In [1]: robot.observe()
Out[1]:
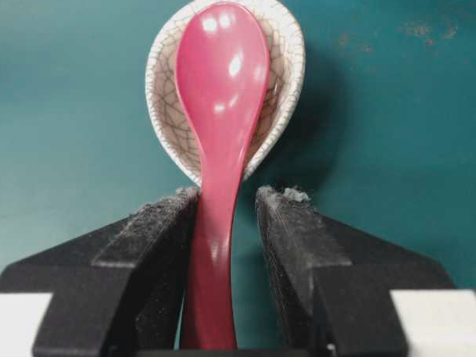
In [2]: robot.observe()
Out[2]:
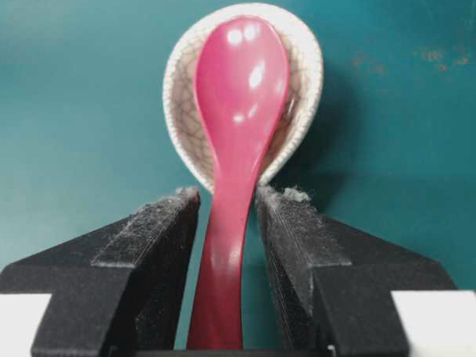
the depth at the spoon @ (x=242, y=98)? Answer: 19.3 cm
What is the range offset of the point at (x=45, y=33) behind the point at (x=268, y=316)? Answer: 8.8 cm
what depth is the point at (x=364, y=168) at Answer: 20.2 cm
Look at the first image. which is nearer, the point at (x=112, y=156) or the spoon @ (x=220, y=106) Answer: The spoon @ (x=220, y=106)
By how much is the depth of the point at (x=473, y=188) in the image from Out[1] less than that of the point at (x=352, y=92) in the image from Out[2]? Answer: 3.7 cm
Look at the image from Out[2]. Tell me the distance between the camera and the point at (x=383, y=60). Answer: 22.6 cm
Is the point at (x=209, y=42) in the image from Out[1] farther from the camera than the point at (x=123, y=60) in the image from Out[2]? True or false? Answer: False
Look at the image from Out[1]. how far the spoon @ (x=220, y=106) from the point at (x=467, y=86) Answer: 9.9 cm
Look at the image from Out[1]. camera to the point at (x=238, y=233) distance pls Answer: 19.5 cm
